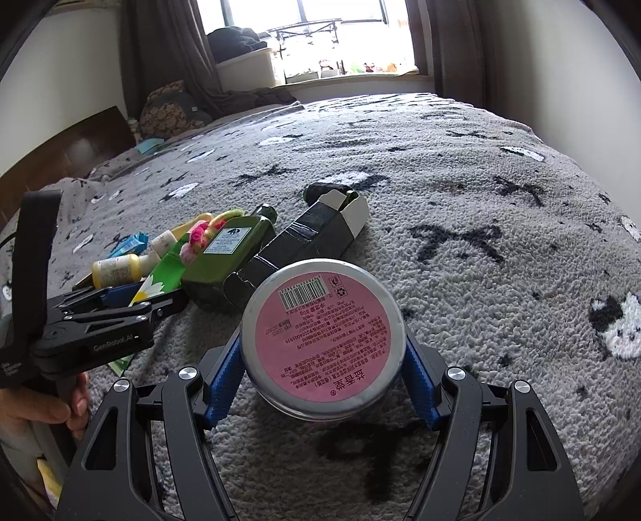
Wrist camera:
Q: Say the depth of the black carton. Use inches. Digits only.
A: 5.9
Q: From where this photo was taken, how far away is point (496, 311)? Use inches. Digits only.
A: 4.7
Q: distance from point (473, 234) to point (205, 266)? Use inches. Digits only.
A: 8.0
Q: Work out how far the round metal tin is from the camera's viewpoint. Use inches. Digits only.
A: 3.5
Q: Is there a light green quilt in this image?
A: no
